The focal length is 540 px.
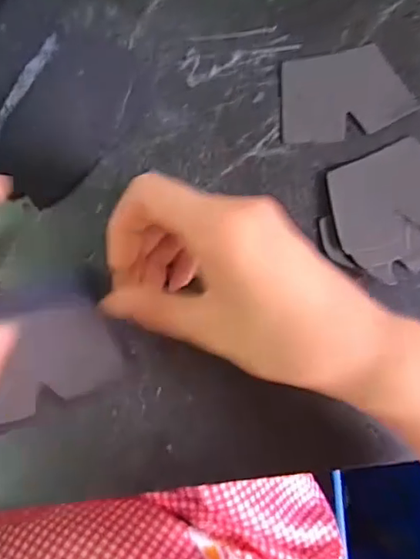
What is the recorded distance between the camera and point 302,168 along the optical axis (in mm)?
336

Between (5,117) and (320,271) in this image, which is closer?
(320,271)

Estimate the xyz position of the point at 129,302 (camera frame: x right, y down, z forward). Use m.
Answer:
(-0.040, 0.011, 0.262)

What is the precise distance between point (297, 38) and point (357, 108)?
0.06 m

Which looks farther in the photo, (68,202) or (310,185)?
(310,185)

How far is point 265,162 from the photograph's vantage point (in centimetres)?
33.0

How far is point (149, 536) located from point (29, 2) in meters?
0.34

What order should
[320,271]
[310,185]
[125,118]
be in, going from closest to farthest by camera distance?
[320,271], [125,118], [310,185]

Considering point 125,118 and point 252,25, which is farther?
point 252,25

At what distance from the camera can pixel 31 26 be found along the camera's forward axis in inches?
11.12

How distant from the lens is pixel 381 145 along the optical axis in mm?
350

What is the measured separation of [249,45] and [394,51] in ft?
0.32

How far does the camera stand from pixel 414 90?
36.2cm

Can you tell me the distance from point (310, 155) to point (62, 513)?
296 millimetres

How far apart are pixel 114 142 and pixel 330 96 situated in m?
0.14

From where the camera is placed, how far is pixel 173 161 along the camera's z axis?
315 millimetres

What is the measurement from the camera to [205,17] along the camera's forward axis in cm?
32.6

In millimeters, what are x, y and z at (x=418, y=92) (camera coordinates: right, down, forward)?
(131, -119, 362)

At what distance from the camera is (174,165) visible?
315mm

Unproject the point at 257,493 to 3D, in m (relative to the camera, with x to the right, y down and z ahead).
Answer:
(0.035, 0.163, 0.417)

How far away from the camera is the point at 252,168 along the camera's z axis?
0.33 metres

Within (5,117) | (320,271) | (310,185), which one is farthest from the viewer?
(310,185)

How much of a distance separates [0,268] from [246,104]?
0.569 feet
